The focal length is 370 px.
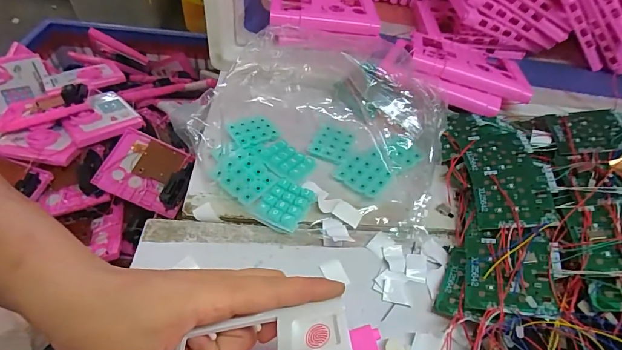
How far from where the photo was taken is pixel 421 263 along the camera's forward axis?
14.54 inches

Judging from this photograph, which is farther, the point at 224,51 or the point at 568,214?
the point at 224,51

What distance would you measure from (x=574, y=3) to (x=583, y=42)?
0.072 metres

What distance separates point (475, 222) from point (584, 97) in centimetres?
32.2

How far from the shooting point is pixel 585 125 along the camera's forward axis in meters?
0.419

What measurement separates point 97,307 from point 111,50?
40.71 inches

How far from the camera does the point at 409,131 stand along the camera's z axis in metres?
0.365

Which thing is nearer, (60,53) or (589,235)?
(589,235)

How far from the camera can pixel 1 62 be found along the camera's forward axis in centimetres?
83.6

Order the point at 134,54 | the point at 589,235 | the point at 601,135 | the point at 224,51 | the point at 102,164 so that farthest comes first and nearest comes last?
1. the point at 134,54
2. the point at 102,164
3. the point at 224,51
4. the point at 601,135
5. the point at 589,235

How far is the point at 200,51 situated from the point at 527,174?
0.964 metres

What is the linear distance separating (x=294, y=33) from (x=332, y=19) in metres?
0.087

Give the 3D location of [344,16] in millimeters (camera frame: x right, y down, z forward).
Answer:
(49, -233, 540)

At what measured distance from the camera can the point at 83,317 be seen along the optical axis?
0.188 metres

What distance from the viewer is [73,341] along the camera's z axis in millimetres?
187

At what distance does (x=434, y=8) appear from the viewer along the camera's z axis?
636 mm

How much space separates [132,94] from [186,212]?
0.603 m

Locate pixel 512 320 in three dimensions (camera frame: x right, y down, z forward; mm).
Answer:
(162, 117, 295)

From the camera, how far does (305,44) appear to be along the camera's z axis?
1.547ft

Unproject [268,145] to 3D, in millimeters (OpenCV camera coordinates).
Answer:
(-50, -36, 436)

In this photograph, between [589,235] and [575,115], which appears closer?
[589,235]

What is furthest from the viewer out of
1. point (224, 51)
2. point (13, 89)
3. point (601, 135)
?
point (13, 89)

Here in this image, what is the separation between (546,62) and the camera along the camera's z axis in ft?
1.977
